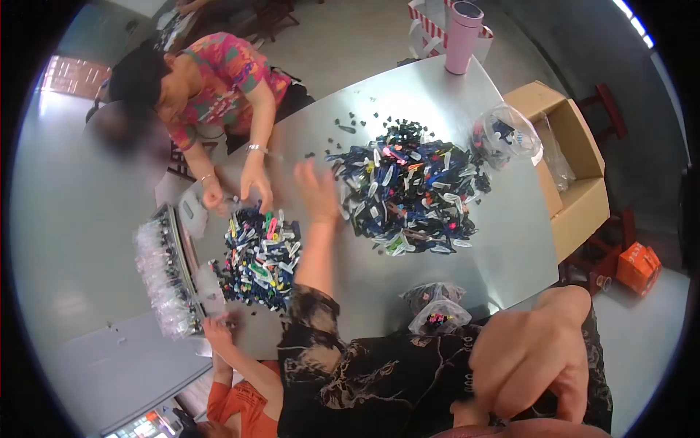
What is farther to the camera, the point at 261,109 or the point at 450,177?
the point at 261,109

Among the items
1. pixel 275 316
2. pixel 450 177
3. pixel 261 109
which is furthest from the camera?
pixel 275 316

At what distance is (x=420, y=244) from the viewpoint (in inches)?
19.50

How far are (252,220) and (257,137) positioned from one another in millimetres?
238

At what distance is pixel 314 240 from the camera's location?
45.5 centimetres

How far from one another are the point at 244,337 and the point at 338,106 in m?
0.776

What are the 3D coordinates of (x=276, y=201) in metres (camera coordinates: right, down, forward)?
(-0.231, -0.060, 0.632)

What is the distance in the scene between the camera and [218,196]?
1.701ft

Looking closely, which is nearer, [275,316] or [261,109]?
[261,109]

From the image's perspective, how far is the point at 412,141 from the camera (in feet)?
1.584

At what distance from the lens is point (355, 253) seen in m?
0.622

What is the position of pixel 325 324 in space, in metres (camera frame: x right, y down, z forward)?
(-0.054, 0.184, 0.371)

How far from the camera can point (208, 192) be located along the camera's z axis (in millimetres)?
526

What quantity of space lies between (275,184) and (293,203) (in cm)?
8.7

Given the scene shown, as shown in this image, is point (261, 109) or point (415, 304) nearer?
point (415, 304)

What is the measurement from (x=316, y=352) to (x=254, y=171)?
1.440 ft

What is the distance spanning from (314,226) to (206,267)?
0.535 metres

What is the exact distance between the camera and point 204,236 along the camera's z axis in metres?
0.669

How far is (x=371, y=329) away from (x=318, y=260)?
0.933 feet

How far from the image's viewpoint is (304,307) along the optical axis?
1.217ft

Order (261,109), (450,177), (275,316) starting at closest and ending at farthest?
(450,177) < (261,109) < (275,316)

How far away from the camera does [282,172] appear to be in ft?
2.008

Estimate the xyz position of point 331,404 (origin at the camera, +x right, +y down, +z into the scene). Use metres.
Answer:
(-0.029, 0.227, 0.209)
